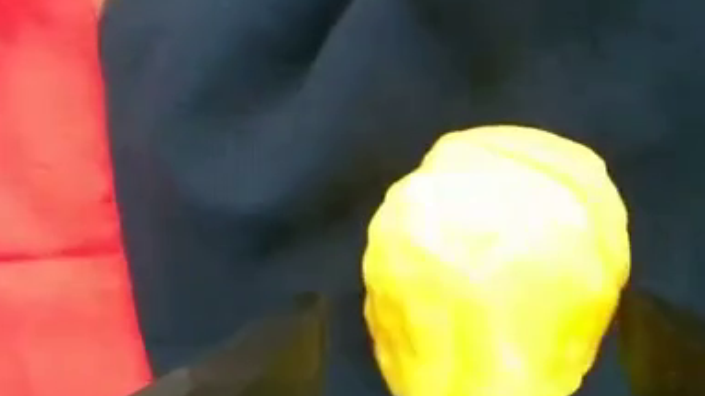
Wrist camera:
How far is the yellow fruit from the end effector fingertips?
0.013 m.
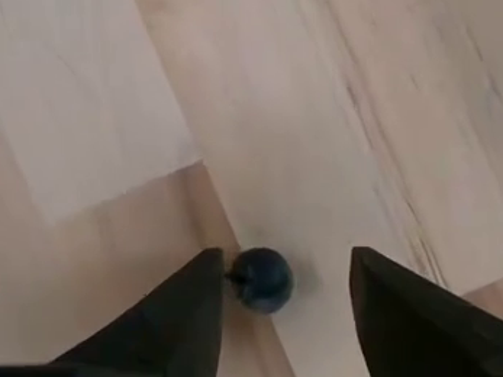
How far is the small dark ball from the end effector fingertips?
0.008 m.
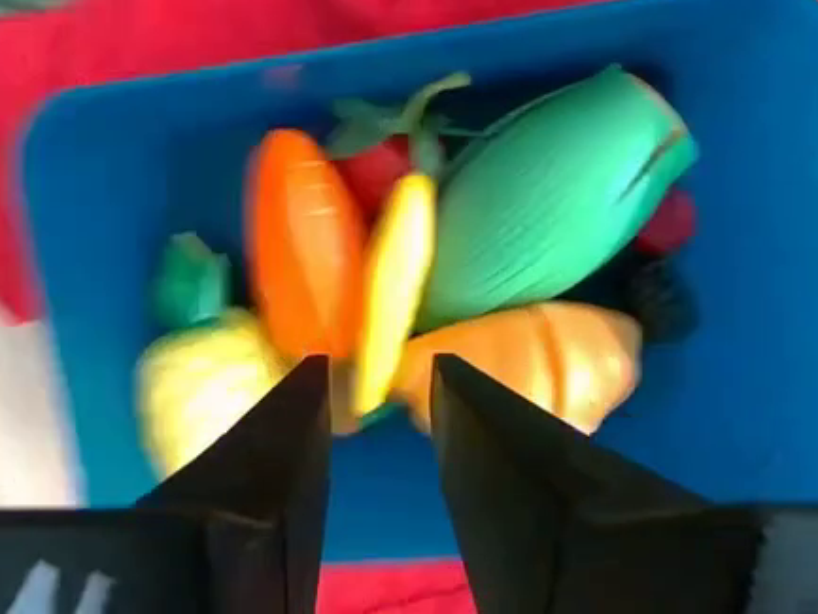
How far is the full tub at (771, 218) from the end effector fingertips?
0.111 m.
